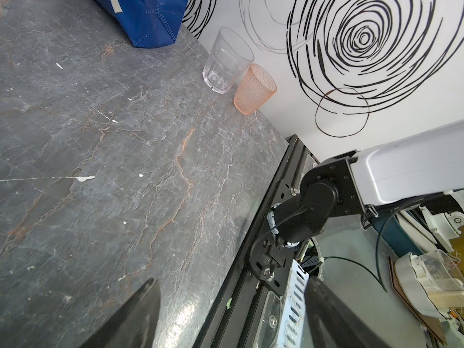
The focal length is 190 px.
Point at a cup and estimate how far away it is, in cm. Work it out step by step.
Position in the image: (257, 88)
Edges: (242, 80), (264, 102)
Size in pixels = sqrt((264 - 242)^2 + (102 - 80)^2) = 31 px
Real size: about 6.3 cm
Depth = focal length * real size / size in pixels = 190 * 6.3 / 31 = 38.6 cm
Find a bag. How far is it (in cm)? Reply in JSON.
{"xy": [149, 19], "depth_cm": 31.5}
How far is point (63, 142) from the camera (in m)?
0.21
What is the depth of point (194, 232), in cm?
24.7
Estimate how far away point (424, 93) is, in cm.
40.5
